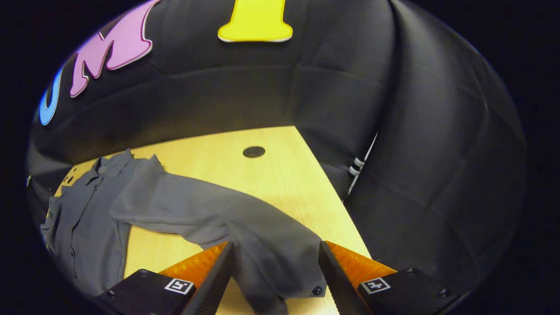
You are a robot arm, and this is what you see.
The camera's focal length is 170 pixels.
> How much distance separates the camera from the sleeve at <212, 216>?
Around 22.2 cm.
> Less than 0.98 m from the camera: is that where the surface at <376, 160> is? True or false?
True.
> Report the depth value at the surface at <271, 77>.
Around 39.3 cm.
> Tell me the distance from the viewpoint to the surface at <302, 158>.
Around 38.6 cm.
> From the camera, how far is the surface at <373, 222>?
Around 46.1 cm.
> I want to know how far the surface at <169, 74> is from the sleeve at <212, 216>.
Around 38.6 cm.
